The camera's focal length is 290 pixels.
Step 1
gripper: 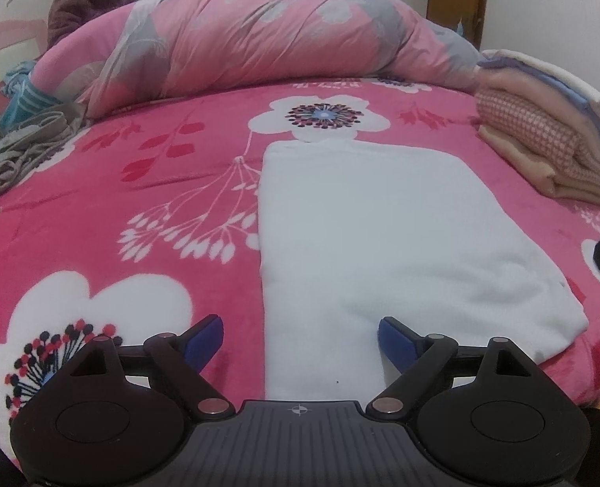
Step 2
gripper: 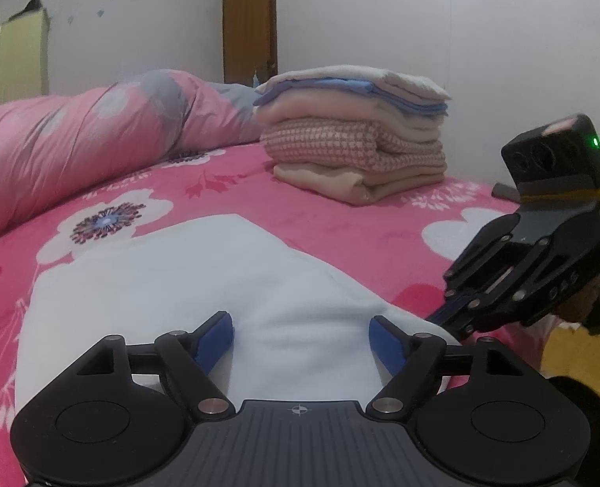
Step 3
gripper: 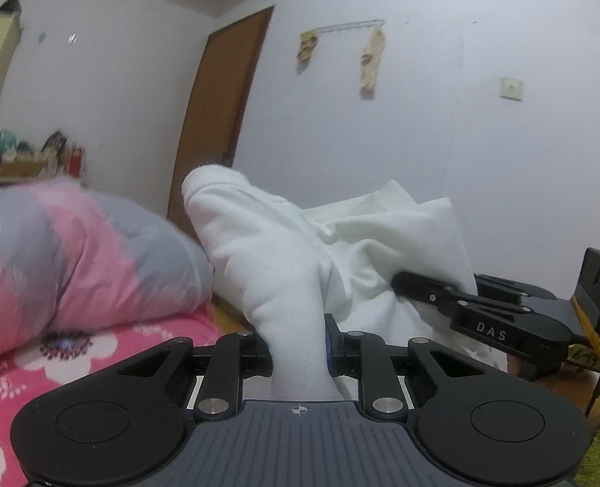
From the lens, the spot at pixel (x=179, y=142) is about 2121mm away.
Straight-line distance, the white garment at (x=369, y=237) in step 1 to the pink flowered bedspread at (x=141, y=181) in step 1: 282mm.
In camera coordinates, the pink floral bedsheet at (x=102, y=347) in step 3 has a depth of 441mm.
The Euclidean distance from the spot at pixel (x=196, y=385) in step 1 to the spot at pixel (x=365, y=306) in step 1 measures 116mm.
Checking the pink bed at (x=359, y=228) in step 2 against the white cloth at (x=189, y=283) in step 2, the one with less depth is the white cloth.
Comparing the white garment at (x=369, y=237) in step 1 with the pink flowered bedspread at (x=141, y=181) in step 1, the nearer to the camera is the white garment.
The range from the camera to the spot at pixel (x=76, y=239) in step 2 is 344mm.
